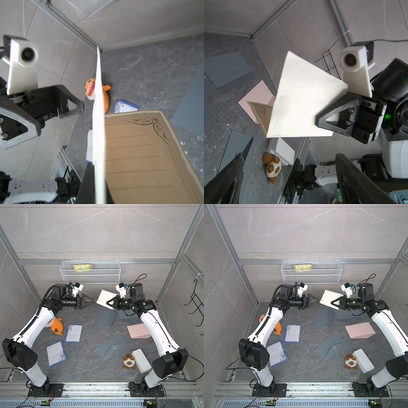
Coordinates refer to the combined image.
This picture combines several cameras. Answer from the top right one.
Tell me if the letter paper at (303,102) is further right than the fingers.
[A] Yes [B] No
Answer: [A]
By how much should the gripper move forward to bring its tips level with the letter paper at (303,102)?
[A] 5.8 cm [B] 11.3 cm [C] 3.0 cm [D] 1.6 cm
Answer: [A]
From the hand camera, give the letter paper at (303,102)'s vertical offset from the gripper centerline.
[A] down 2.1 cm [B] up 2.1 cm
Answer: [B]
